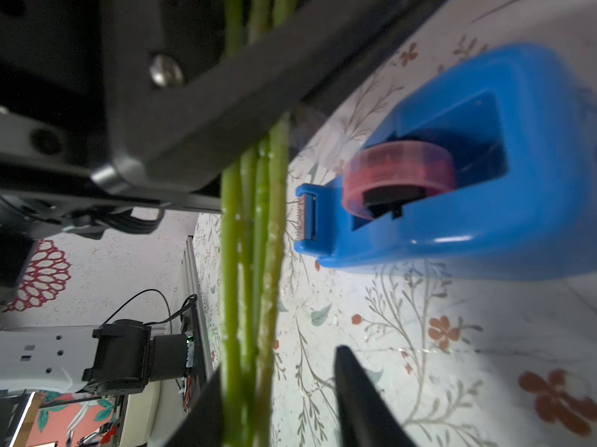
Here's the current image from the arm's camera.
The tape at (397, 170) and the surface at (388, 345): how much farther off is the second one?
(1) 55mm
(2) 26mm
1
How far does the surface at (167, 249) lie from the point of view of this shot?
(1) 404mm
(2) 676mm
(3) 242mm
2
Camera-wise, the surface at (371, 286) or the surface at (451, 204), which is closer?
(1) the surface at (451, 204)
(2) the surface at (371, 286)
1
